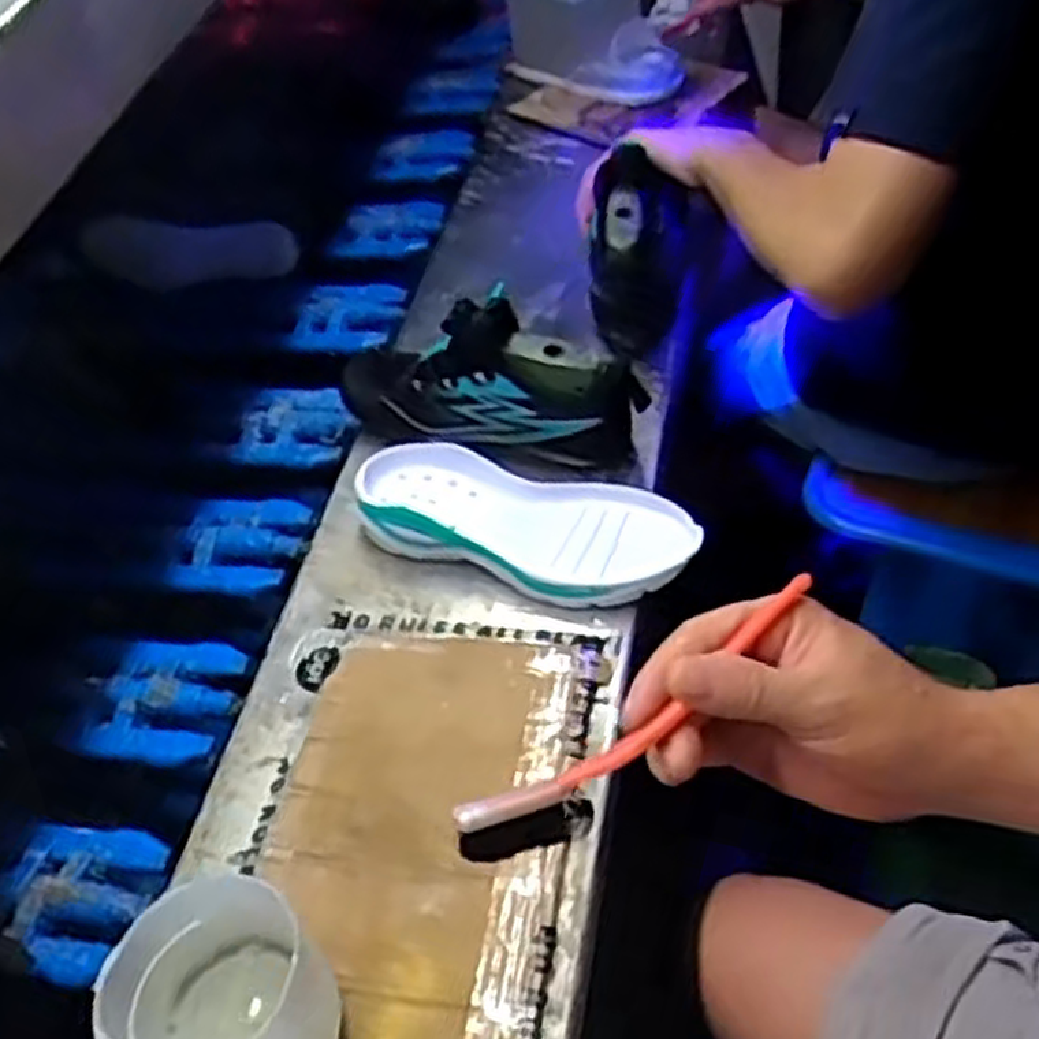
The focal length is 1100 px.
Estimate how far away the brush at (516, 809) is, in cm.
41.0
